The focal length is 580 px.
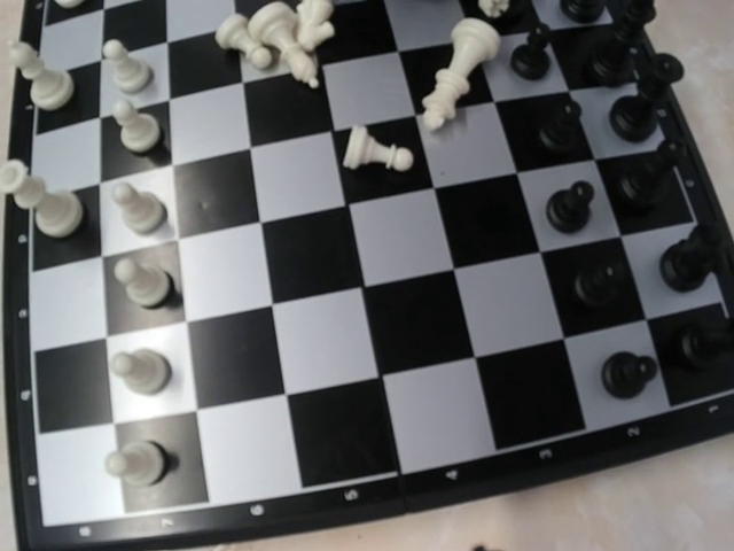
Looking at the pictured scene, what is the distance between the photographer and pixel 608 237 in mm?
202

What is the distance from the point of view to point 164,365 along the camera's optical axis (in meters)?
0.20

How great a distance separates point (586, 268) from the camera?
0.20 metres

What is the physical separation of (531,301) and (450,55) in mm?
105

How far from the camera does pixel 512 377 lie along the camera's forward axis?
191 mm

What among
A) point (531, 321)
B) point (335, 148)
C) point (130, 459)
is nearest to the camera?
point (130, 459)

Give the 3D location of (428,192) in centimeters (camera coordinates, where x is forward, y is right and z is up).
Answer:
(21.1, 2.4, 3.0)

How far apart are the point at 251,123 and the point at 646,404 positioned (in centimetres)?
17.8

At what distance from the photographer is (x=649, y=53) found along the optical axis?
8.81 inches

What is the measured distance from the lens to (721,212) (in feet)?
0.67

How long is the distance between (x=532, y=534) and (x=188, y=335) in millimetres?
140

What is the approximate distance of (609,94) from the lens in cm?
21.9

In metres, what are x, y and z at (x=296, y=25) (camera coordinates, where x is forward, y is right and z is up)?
(0.228, -0.027, 0.102)

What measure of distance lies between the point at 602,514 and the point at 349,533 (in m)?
0.09

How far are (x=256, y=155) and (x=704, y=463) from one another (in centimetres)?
20.5

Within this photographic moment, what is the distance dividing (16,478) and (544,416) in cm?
18.9

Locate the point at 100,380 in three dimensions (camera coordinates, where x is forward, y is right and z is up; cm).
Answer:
(19.8, -9.4, -3.8)

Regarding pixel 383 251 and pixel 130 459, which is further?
pixel 383 251

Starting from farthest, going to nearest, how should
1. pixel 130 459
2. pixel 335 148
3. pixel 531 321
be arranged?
1. pixel 335 148
2. pixel 531 321
3. pixel 130 459

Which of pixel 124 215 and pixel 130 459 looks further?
pixel 124 215

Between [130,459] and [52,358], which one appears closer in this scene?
[130,459]

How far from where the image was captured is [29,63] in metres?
0.21

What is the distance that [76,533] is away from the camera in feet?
0.60
